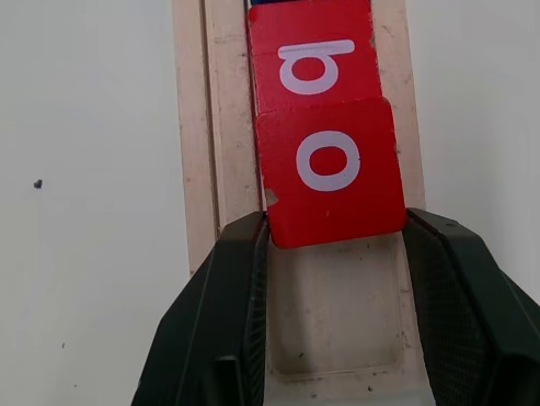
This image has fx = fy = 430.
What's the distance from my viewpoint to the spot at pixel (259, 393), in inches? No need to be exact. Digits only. 3
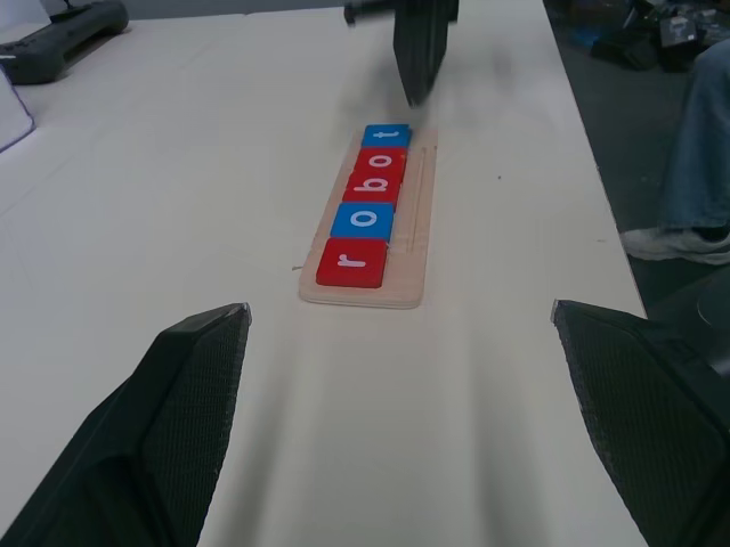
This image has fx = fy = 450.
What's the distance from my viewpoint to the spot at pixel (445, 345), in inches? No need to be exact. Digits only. 7
